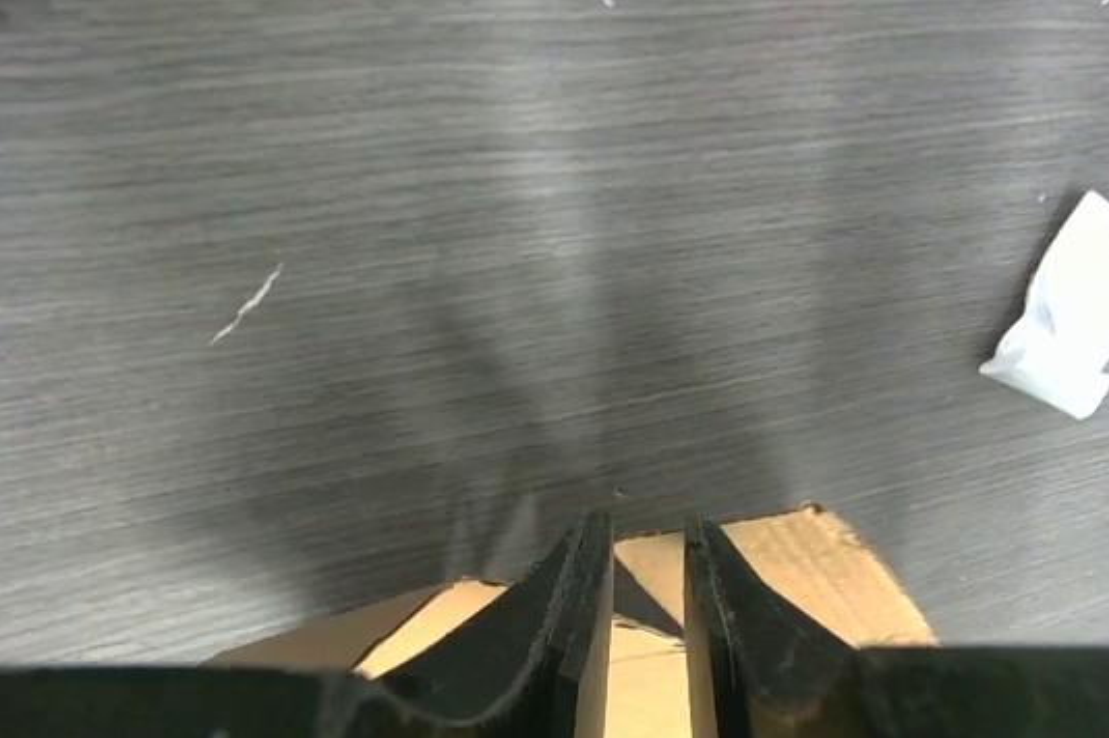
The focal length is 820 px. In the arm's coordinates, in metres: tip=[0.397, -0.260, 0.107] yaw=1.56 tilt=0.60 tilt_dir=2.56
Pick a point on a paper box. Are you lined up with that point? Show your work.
Paper box: pixel (653, 714)
Spot straight below the gripper: (535, 387)
Error right in the image ~ 0.029 m
Error up in the image ~ -0.109 m
Image right, in the arm's axes = (cos(yaw), sin(yaw)) = (cos(1.56), sin(1.56)) = (0.011, 1.000)
Image up, in the arm's axes = (-sin(yaw), cos(yaw)) = (-1.000, 0.011)
Move = error right * image right + error up * image up = 0.029 * (0.011, 1.000) + (-0.109) * (-1.000, 0.011) = (0.109, 0.028) m
New position = tip + move = (0.397, -0.260) + (0.109, 0.028) = (0.506, -0.232) m
Length of the move = sqrt(0.109**2 + 0.028**2) = 0.113 m
Lined up (within 0.02 m)? 0.113 >= 0.02, so no
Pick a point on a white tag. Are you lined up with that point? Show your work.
White tag: pixel (1105, 262)
Spot straight below the gripper: (535, 387)
Error right in the image ~ 0.195 m
Error up in the image ~ 0.026 m
Image right, in the arm's axes = (cos(yaw), sin(yaw)) = (cos(1.56), sin(1.56)) = (0.011, 1.000)
Image up, in the arm's axes = (-sin(yaw), cos(yaw)) = (-1.000, 0.011)
Move = error right * image right + error up * image up = 0.195 * (0.011, 1.000) + 0.026 * (-1.000, 0.011) = (-0.024, 0.195) m
New position = tip + move = (0.397, -0.260) + (-0.024, 0.195) = (0.373, -0.065) m
Length of the move = sqrt((-0.024)**2 + 0.195**2) = 0.196 m
Lined up (within 0.02 m)? 0.196 >= 0.02, so no
